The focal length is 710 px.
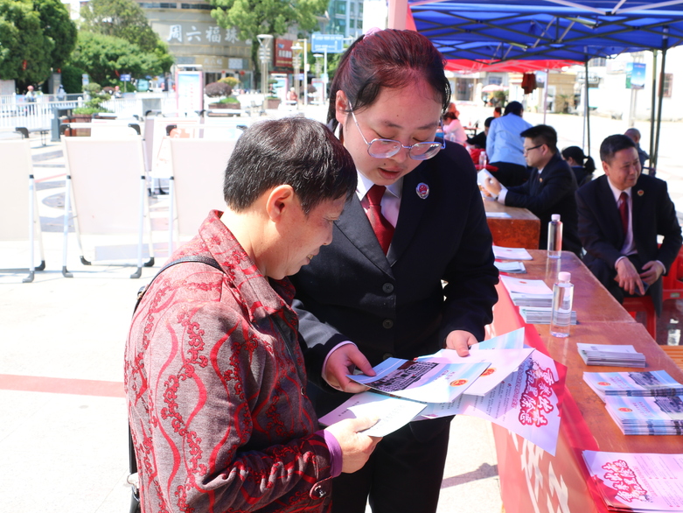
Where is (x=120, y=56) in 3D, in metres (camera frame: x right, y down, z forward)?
(-14.77, -13.35, 47.82)

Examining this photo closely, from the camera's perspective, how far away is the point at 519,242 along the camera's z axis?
504cm

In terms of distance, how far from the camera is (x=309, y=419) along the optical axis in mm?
1288

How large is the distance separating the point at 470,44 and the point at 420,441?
12032 millimetres

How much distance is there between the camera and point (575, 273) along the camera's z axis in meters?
3.73

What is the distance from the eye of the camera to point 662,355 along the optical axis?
236 cm

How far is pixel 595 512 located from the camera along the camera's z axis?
1.52 metres

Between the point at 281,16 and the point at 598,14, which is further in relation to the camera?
the point at 281,16

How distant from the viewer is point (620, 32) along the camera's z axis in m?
8.23

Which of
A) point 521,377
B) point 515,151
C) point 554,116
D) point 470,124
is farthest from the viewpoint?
point 554,116

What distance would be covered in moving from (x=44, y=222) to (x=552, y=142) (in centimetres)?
650

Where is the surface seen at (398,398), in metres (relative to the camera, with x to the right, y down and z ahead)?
(0.12, 0.29, 1.43)

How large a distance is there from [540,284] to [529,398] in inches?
80.5

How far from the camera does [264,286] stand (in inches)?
48.1

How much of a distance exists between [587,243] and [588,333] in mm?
2475

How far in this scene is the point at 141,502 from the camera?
137 cm

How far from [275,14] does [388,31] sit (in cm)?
7642

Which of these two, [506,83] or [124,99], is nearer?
[124,99]

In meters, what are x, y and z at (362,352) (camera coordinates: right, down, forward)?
(0.05, 0.25, 1.82)

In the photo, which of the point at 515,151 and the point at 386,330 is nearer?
the point at 386,330

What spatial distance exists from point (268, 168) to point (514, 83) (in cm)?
3816

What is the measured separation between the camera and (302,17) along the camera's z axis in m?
72.8

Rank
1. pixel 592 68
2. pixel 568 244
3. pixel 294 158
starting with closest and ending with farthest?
1. pixel 294 158
2. pixel 568 244
3. pixel 592 68
